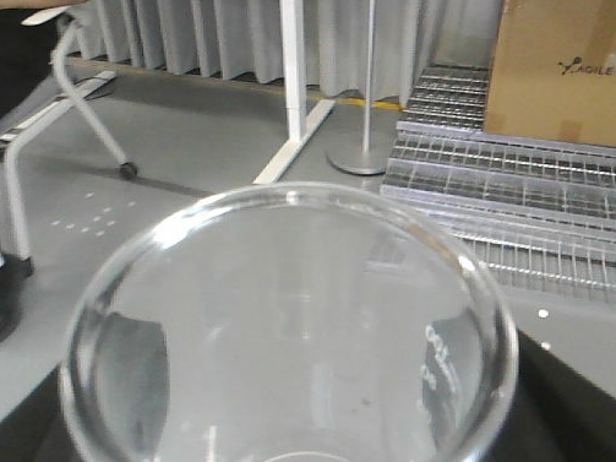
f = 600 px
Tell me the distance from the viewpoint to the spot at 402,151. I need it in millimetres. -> 1840 mm
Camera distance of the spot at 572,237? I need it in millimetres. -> 1604 mm
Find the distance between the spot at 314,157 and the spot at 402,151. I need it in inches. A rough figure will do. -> 15 in
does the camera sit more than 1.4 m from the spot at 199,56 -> Yes
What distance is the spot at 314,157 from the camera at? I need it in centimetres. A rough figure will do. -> 213 cm
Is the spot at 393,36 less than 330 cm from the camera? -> Yes
